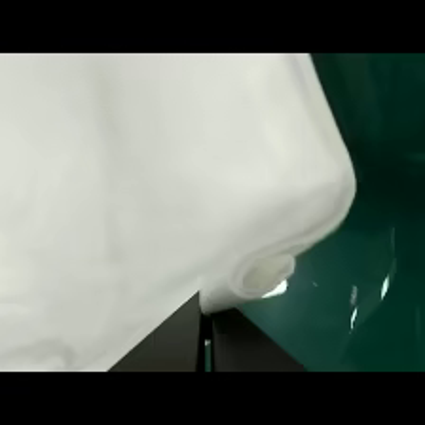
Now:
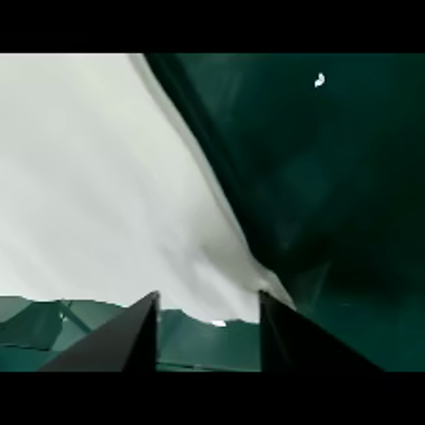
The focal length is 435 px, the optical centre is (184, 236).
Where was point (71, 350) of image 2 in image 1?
on the gripper
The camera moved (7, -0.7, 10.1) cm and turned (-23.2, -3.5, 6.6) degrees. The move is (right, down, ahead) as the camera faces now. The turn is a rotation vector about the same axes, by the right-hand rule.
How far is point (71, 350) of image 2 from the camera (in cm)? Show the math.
Match in image 1: it moves with the camera, so can't triangulate
Estimated depth: about 11.7 cm
